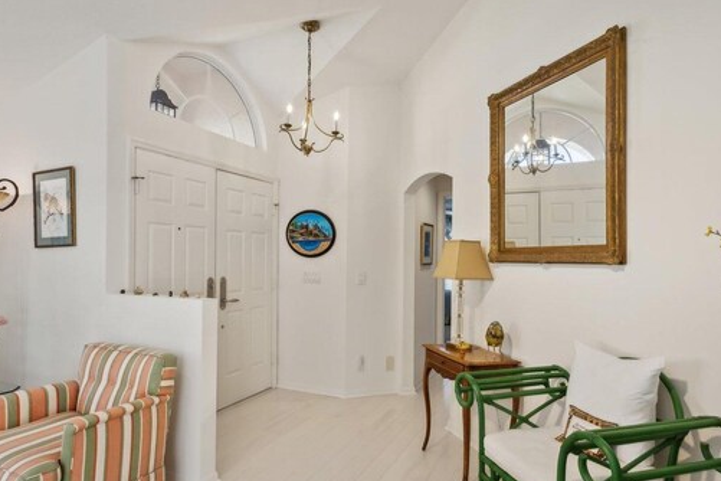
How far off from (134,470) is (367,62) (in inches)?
131

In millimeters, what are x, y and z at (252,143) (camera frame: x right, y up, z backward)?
(-1038, 933, -4157)

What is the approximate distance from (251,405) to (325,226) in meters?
1.73

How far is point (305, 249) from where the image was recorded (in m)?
4.18

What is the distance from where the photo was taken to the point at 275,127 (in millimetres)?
4340

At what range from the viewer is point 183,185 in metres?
3.29

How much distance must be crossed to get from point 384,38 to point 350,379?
116 inches

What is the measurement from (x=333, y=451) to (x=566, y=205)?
83.3 inches

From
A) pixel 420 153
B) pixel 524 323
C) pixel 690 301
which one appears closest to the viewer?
pixel 690 301

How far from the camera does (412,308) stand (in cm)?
410

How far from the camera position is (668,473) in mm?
1311

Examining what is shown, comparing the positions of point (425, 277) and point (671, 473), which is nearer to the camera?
point (671, 473)

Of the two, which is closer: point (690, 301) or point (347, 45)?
point (690, 301)

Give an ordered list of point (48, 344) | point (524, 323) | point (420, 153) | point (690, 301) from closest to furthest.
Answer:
point (690, 301) → point (524, 323) → point (48, 344) → point (420, 153)

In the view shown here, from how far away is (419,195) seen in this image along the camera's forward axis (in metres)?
4.31

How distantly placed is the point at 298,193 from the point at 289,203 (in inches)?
5.3

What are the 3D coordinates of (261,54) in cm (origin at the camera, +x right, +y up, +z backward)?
(-87, 162, -378)

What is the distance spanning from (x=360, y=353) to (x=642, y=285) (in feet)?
8.68

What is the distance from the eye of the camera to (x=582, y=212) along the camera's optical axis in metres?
2.17

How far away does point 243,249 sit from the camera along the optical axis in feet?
12.8

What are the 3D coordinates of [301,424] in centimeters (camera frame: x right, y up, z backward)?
(-46, -142, -331)

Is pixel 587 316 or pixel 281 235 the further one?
pixel 281 235

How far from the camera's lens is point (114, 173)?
2803 millimetres
